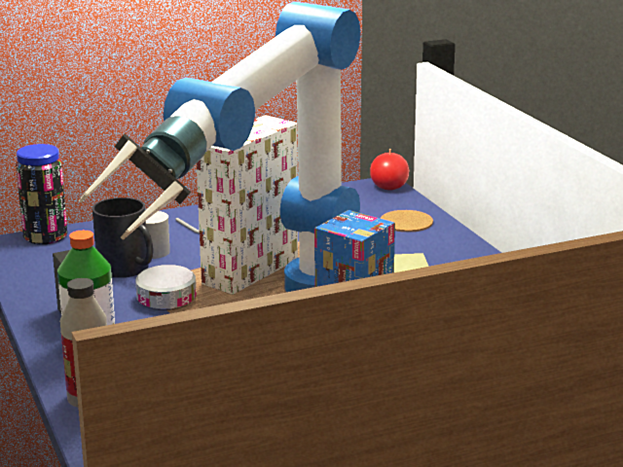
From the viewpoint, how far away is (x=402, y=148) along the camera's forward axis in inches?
172.80

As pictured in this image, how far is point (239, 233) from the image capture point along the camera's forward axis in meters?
1.766

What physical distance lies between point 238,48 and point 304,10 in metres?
0.604

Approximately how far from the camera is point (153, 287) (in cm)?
173.0

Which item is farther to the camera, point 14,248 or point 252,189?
point 14,248

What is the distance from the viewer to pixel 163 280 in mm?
1750

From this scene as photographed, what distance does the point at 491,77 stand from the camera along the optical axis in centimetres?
521.5

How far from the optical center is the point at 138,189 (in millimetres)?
2247

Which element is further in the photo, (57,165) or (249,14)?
(249,14)

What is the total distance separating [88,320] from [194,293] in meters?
0.315

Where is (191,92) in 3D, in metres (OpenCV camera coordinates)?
(-0.148, -0.173, 1.529)

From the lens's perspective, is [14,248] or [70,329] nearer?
[70,329]

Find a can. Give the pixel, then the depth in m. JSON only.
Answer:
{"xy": [165, 287], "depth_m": 1.730}

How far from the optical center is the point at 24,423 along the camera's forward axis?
2332 millimetres

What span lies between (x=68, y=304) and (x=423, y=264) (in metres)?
0.615

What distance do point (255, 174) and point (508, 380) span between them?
553mm

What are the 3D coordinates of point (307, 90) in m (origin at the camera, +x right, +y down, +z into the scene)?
(-0.006, -0.190, 1.656)

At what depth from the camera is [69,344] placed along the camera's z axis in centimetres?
147.2

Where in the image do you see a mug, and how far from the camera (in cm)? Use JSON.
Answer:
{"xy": [110, 231], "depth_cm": 181.3}
